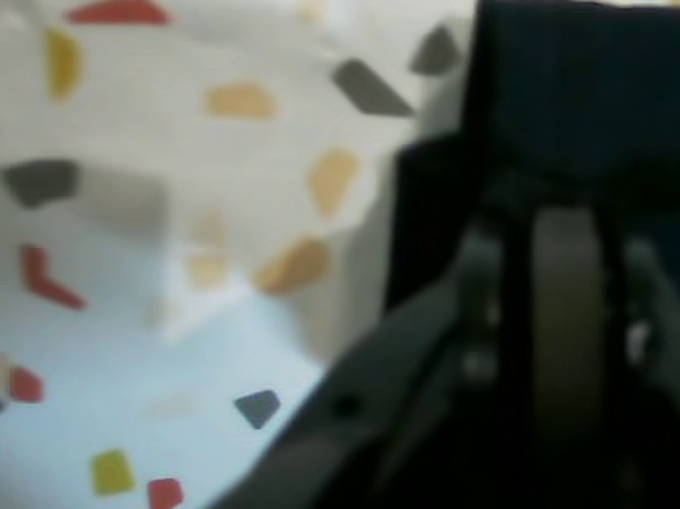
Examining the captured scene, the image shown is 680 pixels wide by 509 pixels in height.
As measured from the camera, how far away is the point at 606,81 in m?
0.129

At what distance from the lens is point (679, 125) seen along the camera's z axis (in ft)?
0.419

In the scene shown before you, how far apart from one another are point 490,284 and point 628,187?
0.042 meters

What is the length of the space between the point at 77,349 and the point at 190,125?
0.137 ft

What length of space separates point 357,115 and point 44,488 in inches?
3.28

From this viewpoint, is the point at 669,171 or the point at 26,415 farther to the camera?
the point at 26,415

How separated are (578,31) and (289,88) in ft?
0.149

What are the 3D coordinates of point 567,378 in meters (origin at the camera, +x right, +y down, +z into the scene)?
(0.025, 0.014, 0.095)

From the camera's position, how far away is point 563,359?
3.75 inches

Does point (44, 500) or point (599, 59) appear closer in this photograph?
point (599, 59)

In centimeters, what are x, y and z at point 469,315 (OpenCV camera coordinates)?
(1.4, 0.7, 9.7)

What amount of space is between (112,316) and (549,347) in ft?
0.273

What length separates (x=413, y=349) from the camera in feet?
0.309

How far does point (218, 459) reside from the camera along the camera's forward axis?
0.159m

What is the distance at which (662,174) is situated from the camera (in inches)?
5.10

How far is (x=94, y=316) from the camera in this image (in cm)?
15.5

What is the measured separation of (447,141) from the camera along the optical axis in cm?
14.0

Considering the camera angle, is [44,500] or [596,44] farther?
[44,500]

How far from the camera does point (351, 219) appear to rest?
0.486 feet

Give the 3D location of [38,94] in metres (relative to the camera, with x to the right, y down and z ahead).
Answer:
(-0.043, -0.023, 0.148)

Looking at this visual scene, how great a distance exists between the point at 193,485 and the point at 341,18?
8.3 centimetres
